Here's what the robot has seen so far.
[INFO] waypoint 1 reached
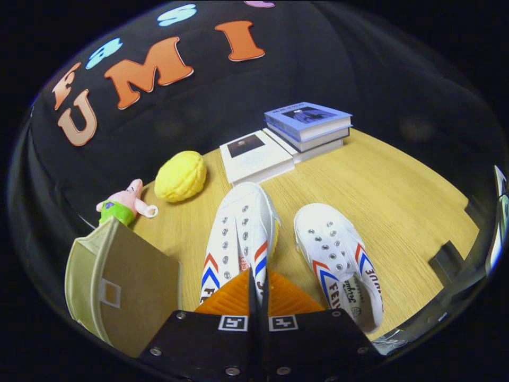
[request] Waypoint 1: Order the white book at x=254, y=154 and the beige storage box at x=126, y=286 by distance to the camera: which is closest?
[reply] the beige storage box
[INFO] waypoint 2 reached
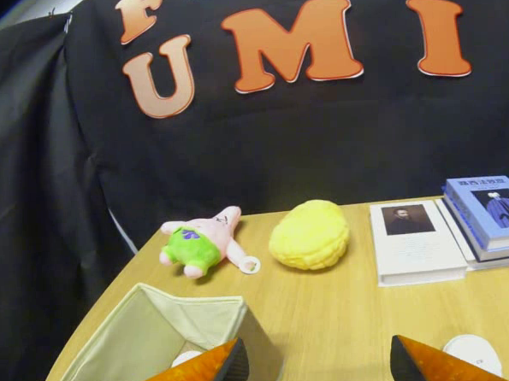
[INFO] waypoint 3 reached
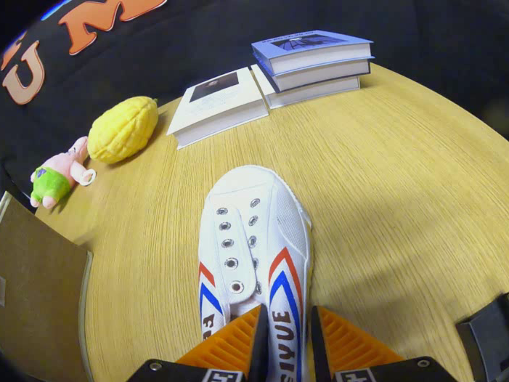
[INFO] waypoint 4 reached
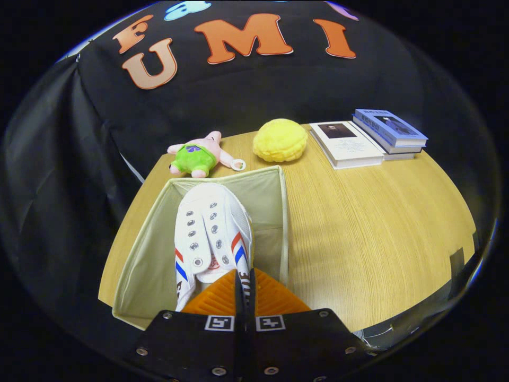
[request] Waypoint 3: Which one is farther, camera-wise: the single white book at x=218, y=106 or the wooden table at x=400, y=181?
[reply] the single white book
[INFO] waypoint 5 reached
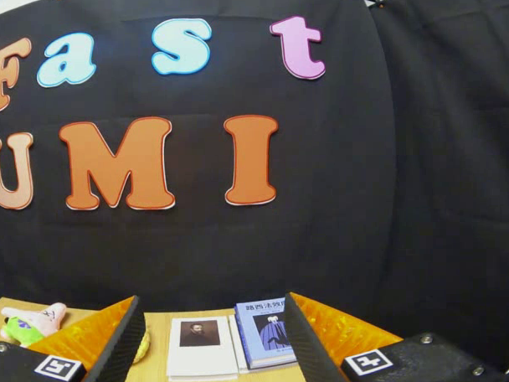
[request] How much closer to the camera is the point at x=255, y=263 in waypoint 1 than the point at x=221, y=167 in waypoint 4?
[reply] 41.6 centimeters
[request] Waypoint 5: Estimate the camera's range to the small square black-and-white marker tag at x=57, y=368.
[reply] about 5.5 centimeters
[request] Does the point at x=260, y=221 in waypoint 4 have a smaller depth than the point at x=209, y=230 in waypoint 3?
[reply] no
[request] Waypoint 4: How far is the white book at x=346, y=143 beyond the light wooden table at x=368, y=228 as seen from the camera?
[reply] about 16.9 centimeters
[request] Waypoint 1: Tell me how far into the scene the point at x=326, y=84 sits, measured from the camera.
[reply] about 64.7 centimeters
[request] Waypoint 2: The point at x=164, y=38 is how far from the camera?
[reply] about 76.5 centimeters
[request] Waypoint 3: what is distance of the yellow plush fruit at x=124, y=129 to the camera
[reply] about 38.2 centimeters
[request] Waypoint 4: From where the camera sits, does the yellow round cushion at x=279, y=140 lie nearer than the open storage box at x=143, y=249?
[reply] no
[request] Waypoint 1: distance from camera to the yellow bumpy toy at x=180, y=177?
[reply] about 40.1 centimeters
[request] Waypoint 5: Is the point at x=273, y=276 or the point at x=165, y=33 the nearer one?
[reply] the point at x=165, y=33
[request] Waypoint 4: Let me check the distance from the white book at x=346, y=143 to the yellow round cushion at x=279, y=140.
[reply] about 21.6 centimeters
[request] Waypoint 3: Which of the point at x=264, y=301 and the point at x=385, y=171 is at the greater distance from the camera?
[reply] the point at x=385, y=171
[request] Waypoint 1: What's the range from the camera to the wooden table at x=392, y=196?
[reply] about 26.0 centimeters
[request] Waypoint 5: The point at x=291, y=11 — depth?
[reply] about 79.1 centimeters
